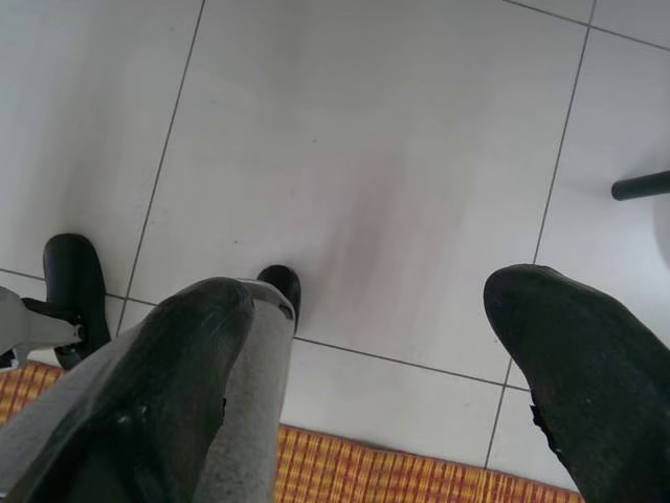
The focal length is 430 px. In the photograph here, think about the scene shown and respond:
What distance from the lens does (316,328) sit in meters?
0.60

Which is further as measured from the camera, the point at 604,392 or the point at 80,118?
the point at 80,118

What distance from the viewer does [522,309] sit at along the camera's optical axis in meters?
0.09

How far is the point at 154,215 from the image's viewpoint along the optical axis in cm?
59.6

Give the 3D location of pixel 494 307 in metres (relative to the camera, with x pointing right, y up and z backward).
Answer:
(0.037, -0.015, -0.098)

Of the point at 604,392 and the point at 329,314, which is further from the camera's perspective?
the point at 329,314

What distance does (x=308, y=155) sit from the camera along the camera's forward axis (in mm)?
609

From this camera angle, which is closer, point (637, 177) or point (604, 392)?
point (604, 392)

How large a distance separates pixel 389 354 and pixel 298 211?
242mm

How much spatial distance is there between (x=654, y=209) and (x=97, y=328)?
83.4cm

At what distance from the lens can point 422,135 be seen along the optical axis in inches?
24.36

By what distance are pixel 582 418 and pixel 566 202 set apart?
2.109ft

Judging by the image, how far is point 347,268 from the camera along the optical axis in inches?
23.95

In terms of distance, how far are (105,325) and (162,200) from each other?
0.646ft

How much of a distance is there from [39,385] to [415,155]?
2.075ft

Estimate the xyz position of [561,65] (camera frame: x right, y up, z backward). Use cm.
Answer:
(34.5, 26.7, -63.9)

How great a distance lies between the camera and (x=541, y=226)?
0.62 m

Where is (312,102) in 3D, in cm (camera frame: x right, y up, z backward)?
(-3.1, 20.2, -61.1)

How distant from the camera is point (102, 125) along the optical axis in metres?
0.59

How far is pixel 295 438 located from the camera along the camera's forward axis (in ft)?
2.00
